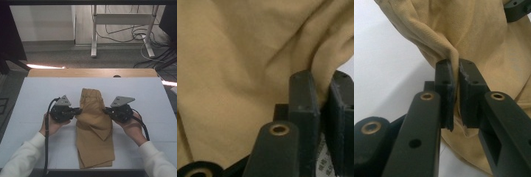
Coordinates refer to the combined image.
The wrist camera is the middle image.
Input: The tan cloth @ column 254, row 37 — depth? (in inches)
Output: About 4.8 inches.
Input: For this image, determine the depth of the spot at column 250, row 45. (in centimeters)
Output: About 12.6 centimeters.
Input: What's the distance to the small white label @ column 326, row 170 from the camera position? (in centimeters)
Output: About 9.1 centimeters.
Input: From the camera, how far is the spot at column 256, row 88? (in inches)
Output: About 5.1 inches.
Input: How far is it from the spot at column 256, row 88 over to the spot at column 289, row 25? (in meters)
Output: About 0.039 meters.
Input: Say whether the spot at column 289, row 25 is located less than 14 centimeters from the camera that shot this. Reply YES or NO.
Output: YES.
